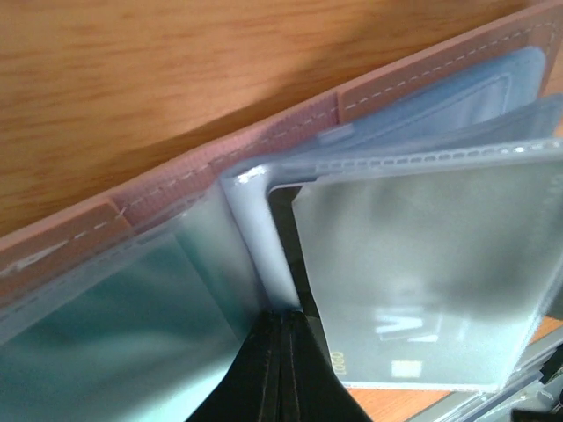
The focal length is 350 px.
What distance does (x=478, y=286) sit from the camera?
79mm

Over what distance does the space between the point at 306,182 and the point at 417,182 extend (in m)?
0.020

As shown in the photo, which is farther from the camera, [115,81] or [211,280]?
[211,280]

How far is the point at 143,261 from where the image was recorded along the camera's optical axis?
0.065 metres

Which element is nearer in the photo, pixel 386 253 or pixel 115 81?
pixel 115 81

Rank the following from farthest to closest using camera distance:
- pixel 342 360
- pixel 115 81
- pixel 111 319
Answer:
pixel 342 360, pixel 111 319, pixel 115 81

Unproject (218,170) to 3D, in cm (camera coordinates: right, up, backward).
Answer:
(-1.1, 0.7, -6.3)

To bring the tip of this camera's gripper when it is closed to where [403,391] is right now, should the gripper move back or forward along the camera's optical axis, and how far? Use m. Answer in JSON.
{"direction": "forward", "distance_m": 0.102}

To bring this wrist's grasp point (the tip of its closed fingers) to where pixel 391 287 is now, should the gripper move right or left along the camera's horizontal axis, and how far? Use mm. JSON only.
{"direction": "right", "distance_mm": 26}

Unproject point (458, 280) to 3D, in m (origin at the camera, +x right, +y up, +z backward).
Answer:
(0.041, -0.016, -0.078)

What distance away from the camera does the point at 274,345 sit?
75 mm

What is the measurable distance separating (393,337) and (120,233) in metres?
0.077

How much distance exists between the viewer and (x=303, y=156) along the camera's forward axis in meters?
0.065

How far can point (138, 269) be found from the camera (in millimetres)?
66

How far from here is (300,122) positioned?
0.064 m

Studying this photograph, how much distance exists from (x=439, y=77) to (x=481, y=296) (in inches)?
2.03

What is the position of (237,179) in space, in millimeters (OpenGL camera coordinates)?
(-7, 5, -63)

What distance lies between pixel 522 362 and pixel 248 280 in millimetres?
340

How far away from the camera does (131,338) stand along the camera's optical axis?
0.246ft

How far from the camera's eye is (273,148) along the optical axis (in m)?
0.065

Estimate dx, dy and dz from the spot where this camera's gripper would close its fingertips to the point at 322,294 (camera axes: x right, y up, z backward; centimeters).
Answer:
(1.0, 1.3, 1.1)

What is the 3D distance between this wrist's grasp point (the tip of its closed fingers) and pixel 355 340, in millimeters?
22

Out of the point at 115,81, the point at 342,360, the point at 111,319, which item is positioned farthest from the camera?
the point at 342,360

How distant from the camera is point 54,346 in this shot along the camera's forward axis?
6.7 centimetres

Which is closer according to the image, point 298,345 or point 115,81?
point 115,81

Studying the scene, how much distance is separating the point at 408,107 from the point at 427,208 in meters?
0.022
